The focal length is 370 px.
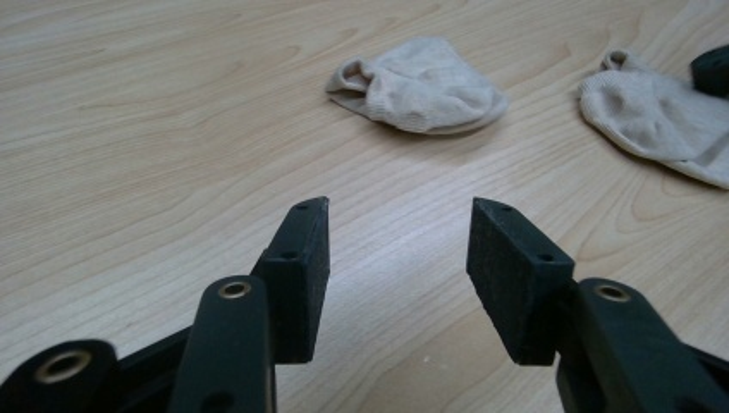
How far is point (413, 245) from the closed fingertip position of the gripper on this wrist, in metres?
0.063

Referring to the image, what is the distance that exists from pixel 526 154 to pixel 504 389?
5.15 inches

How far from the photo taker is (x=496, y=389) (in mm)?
139

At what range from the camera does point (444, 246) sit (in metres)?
0.175

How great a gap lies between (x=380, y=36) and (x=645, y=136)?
18.7 centimetres

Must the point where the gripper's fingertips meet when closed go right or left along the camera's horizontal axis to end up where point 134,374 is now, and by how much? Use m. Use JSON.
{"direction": "left", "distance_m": 0.047}

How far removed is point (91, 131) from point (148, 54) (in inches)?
3.03

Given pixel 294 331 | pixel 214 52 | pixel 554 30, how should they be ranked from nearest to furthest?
pixel 294 331
pixel 214 52
pixel 554 30

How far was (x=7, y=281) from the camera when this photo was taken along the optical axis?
0.501ft

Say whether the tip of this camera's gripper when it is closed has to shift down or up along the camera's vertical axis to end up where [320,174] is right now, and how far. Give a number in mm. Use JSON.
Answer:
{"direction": "up", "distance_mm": 24}

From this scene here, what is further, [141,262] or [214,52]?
[214,52]

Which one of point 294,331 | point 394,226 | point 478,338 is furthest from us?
point 394,226

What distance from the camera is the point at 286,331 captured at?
0.078 m

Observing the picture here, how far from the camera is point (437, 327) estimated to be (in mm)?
152

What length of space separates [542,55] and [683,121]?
4.06 inches

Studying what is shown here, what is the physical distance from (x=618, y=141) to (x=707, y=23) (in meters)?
0.211

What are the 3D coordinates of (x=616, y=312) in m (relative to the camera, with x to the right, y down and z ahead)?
(0.042, 0.018, 0.062)

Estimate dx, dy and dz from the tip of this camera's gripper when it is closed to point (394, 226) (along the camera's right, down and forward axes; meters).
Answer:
(0.005, 0.002, 0.067)

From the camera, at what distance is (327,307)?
154mm

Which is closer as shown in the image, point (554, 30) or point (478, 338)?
point (478, 338)

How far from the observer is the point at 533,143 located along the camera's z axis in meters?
0.220

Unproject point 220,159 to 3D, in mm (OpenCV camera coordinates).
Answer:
(-77, -26, 199)

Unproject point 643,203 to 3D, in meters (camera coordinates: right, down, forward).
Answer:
(0.148, -0.002, 0.196)

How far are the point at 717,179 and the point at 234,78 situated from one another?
0.283 meters

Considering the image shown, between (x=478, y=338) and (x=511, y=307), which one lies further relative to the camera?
(x=478, y=338)

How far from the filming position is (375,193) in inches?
7.53

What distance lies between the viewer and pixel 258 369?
52mm
